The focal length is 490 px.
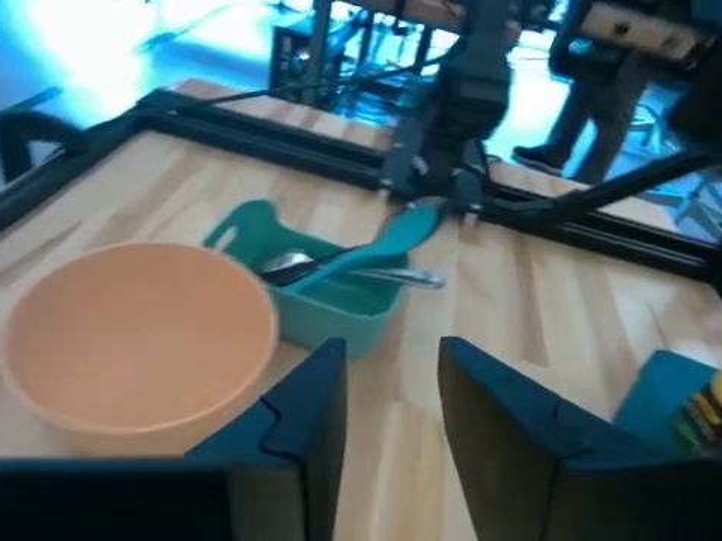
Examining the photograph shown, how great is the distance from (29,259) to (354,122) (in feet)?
1.58

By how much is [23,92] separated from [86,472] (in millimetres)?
2937

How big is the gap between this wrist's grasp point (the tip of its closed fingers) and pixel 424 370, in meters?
0.30

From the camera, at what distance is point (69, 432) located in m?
0.23

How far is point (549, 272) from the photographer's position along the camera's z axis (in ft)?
1.77

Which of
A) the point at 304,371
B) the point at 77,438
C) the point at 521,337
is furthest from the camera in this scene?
the point at 521,337

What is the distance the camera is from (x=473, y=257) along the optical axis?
53.3 centimetres

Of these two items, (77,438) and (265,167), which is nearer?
(77,438)

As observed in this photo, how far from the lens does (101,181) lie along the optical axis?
1.651 ft

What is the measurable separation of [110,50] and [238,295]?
3.21 metres

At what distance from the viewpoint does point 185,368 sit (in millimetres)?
336

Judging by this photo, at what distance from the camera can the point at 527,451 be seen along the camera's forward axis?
66 millimetres

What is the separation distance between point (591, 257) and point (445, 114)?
0.25 m

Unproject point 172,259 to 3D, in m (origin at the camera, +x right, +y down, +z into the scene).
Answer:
(-0.132, -0.008, 0.339)

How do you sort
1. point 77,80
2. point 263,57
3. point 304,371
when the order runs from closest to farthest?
1. point 304,371
2. point 77,80
3. point 263,57

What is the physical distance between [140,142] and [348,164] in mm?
250

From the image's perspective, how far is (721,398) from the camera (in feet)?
0.96

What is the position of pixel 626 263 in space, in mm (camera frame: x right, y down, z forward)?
(319, -8, 587)

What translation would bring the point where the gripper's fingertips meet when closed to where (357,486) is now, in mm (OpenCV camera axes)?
(-11, 119, 202)

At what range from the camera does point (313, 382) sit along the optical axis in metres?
0.08

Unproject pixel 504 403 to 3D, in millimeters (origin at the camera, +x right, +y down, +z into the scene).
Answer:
(22, 20, 73)

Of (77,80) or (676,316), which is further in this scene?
(77,80)

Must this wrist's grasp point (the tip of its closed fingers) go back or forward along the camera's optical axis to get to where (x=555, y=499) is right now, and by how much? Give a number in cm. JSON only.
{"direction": "back", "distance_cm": 5.1}

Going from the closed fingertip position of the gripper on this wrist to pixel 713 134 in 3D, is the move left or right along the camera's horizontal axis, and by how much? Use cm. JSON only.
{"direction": "right", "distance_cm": 13.5}

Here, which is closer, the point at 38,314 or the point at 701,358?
the point at 38,314

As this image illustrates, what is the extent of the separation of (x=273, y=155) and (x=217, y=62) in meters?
2.79

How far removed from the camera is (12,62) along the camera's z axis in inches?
99.67
